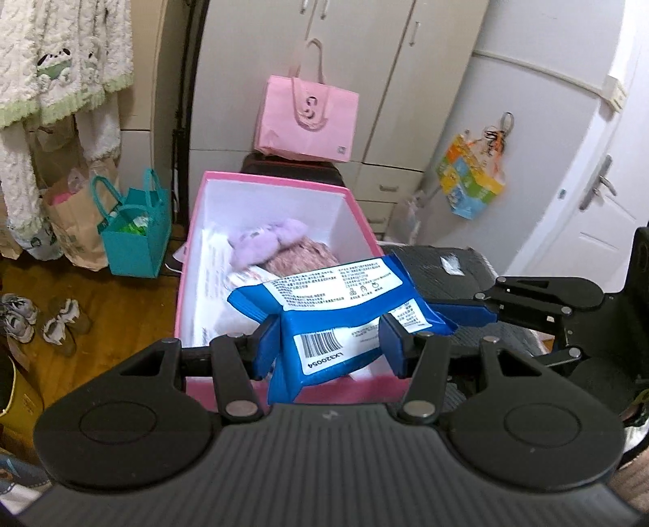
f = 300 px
Q: Point to an open pink box, then give the depth in cm. If it isn't there, say "N/A".
A: (185, 284), 24 centimeters
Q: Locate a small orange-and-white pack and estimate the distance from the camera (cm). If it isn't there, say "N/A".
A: N/A
Q: From the camera, how far is the point at (410, 205)? Round it.
A: 136 centimeters
Q: Is there a blue wipes pack in view?
A: yes
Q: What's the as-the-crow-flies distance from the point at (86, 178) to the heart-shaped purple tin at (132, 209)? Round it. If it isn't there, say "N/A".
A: N/A
Q: how far away is the point at (449, 135) from the soft toys at (267, 243)
Round it. If it isn't there, say "N/A".
A: 116 centimeters
